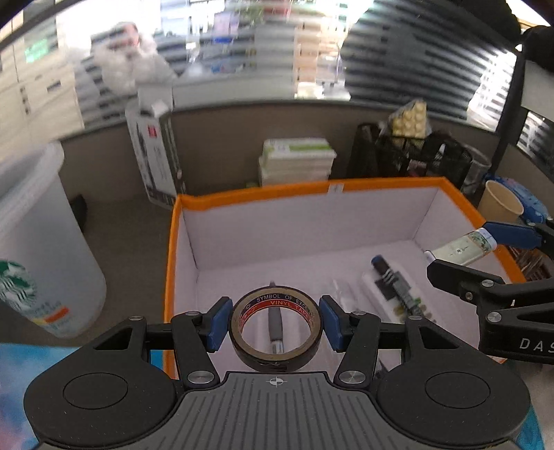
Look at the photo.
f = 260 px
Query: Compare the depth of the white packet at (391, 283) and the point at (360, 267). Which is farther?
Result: point at (360, 267)
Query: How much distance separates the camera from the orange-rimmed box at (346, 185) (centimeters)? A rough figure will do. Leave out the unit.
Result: 23
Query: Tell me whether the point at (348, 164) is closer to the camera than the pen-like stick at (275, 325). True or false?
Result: false
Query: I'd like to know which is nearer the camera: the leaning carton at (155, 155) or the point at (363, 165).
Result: leaning carton at (155, 155)
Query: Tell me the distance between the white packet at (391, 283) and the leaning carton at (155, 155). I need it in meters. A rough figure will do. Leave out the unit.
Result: 0.31
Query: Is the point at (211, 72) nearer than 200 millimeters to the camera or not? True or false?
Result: false
